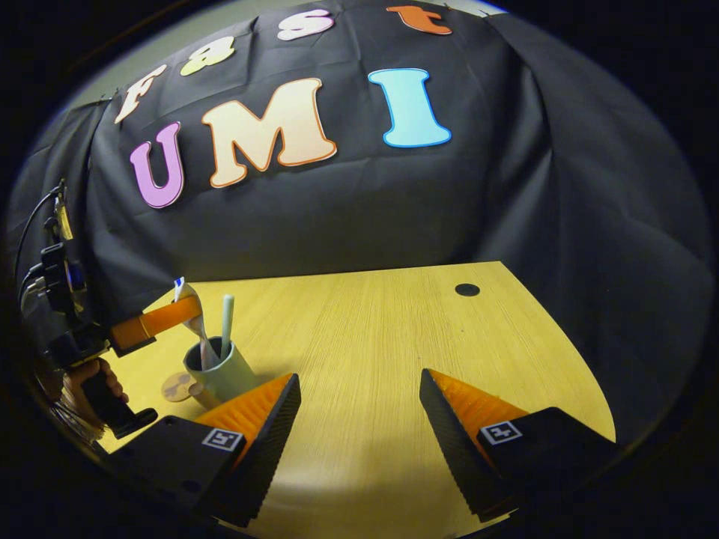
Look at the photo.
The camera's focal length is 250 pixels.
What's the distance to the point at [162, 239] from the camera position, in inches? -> Roughly 23.9 in.
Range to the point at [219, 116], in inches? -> Roughly 17.4 in.
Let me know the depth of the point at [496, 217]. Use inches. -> Roughly 22.1 in.
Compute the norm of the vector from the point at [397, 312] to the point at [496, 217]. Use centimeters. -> Roughly 40.8 cm.
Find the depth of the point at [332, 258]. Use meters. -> Roughly 0.647 m.
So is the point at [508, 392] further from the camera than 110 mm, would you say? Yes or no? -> Yes.
